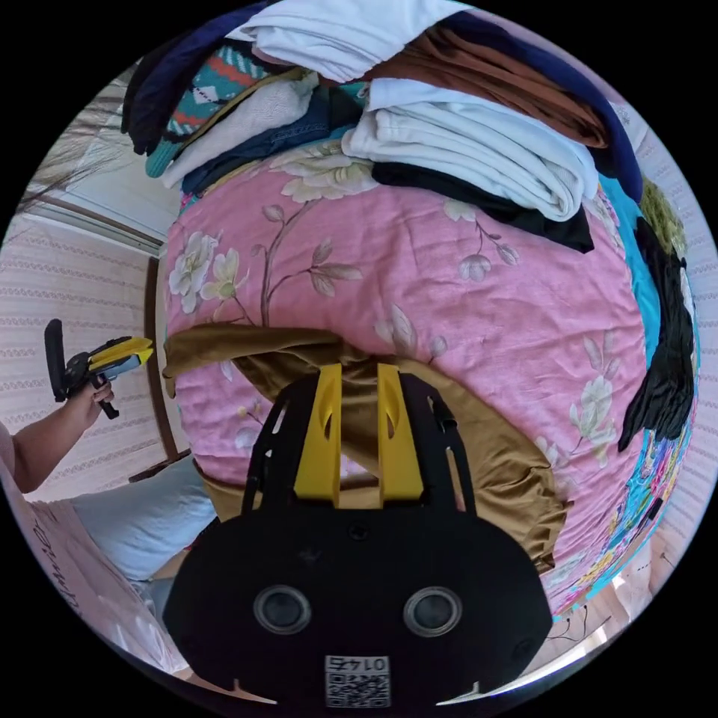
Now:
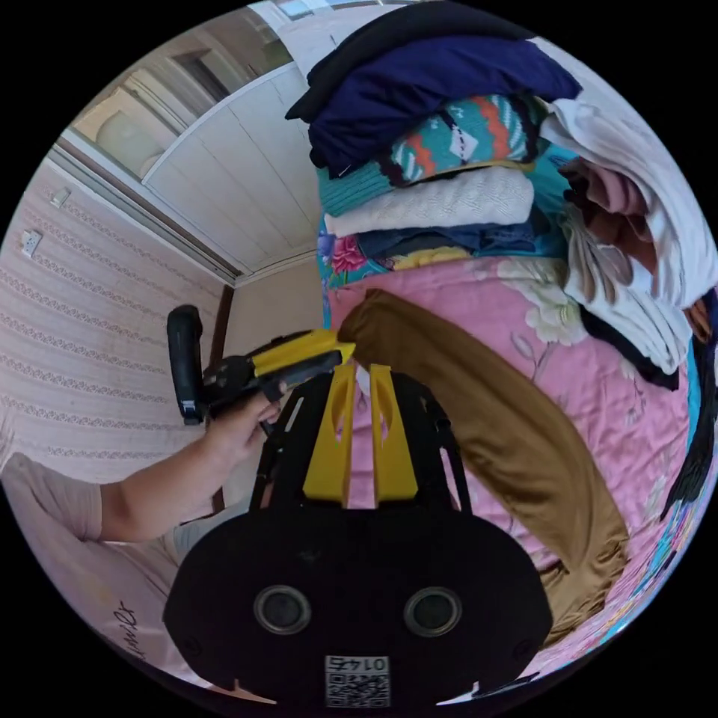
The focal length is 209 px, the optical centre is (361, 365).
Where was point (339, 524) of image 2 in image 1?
on the gripper
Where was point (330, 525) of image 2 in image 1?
on the gripper
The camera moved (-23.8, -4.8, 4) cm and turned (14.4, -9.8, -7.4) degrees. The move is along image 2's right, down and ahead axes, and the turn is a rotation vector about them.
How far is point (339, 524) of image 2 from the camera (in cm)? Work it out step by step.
Same point in image 1: it moves with the camera, so can't triangulate
Estimated depth: about 4.5 cm
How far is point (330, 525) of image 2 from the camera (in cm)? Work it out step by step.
Same point in image 1: it moves with the camera, so can't triangulate
Estimated depth: about 4.5 cm
